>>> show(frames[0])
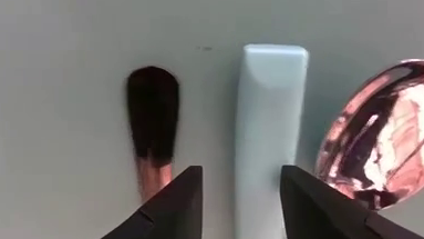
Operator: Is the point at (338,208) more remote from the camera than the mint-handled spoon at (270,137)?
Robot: No
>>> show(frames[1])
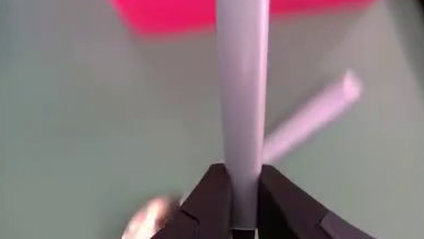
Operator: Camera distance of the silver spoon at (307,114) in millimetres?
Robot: 213 mm
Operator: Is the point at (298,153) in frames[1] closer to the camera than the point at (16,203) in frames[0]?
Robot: No
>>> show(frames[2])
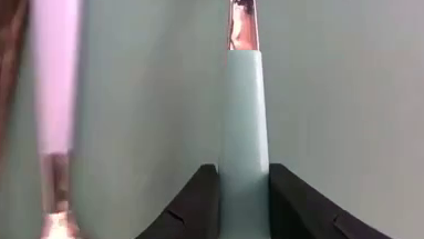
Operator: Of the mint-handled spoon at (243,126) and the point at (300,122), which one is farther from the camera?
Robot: The point at (300,122)
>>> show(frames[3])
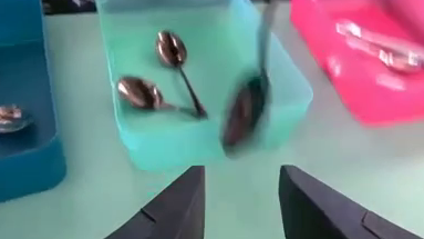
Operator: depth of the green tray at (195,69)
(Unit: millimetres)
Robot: 457 mm
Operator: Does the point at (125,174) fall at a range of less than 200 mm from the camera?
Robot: No
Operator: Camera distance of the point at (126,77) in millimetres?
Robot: 397 mm
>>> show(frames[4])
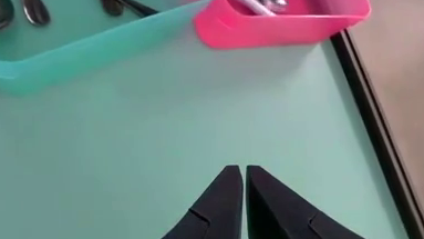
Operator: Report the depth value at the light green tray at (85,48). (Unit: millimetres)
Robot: 243 mm
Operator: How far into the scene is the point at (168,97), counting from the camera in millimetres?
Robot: 320 mm
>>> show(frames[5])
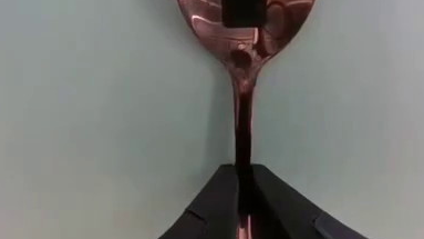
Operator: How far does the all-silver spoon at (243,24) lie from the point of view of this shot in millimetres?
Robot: 95 mm
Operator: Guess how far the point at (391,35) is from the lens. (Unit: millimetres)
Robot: 101 mm
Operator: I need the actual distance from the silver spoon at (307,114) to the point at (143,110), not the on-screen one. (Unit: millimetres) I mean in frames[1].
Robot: 96 mm
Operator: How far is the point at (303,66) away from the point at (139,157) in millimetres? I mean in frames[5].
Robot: 54 mm
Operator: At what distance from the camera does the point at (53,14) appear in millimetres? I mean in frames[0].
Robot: 108 mm
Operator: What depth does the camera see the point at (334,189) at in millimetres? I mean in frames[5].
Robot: 108 mm
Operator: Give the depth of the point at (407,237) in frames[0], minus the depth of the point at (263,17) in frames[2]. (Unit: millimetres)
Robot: -64 mm
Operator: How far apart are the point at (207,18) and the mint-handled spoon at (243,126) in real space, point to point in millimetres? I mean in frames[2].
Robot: 47 mm
